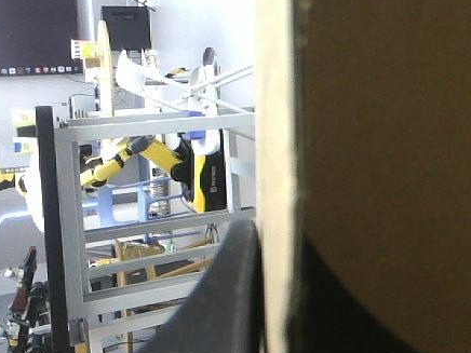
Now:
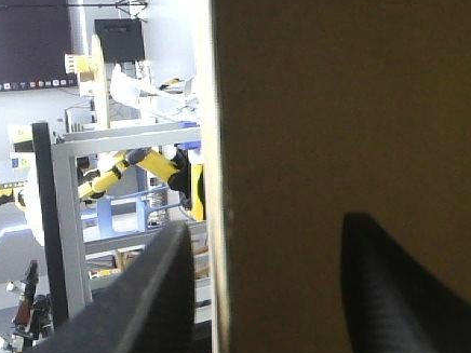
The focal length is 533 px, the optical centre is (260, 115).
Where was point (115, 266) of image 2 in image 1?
[114, 255]
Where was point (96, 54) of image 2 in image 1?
[103, 40]
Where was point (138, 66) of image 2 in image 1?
[144, 54]
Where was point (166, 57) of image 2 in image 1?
[173, 47]
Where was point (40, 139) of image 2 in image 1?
[43, 123]
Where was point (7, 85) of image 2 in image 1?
[12, 70]
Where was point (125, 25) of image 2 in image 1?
[132, 13]
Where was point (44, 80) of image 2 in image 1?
[49, 66]
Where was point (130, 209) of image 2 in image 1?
[131, 199]
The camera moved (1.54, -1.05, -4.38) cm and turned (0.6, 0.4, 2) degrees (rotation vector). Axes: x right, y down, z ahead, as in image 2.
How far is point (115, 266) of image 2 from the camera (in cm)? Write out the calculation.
Same point in image 1: (114, 255)
Lens distortion: small
Corrected for the turn = (114, 255) rotated by (-0.6, -0.4, -2) degrees = (115, 266)
Disparity in x = 115 - 115 = 0 px, too small to triangulate
Estimated depth: about 358.5 cm
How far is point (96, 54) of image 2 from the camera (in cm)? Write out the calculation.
Same point in image 1: (103, 40)
Lens distortion: small
Corrected for the turn = (103, 40) rotated by (-0.6, -0.4, -2) degrees = (97, 51)
Disparity in y = 51 - 54 = -3 px, too small to triangulate
Estimated depth: about 320.7 cm
